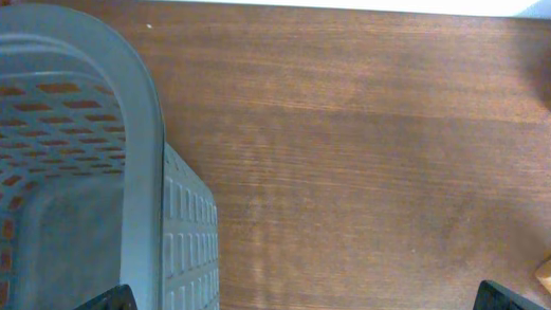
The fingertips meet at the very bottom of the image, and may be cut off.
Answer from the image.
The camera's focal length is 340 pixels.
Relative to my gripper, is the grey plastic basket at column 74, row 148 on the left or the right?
left
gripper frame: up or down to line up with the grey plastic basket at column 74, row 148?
down
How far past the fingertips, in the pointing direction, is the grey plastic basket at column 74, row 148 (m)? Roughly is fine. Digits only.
0.25
